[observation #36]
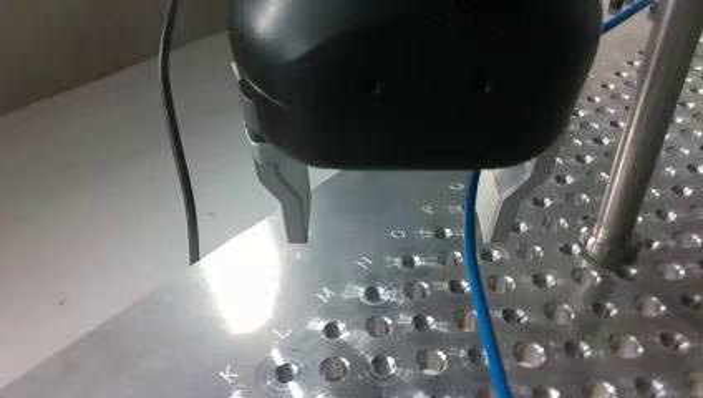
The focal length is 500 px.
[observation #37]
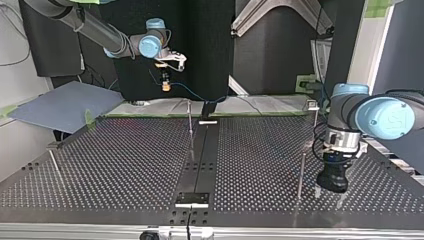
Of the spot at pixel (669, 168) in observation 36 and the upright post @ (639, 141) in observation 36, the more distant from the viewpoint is the spot at pixel (669, 168) in observation 36.
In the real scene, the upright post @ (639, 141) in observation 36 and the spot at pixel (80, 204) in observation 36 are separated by 152.6cm, point to point.
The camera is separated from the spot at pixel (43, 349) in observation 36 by 102.0cm.
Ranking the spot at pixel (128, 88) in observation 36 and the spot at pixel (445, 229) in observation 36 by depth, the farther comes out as the spot at pixel (128, 88) in observation 36.
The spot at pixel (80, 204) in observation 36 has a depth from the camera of 141.3cm.
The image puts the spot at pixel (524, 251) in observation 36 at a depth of 18.2cm.
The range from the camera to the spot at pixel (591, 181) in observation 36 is 21.1cm.
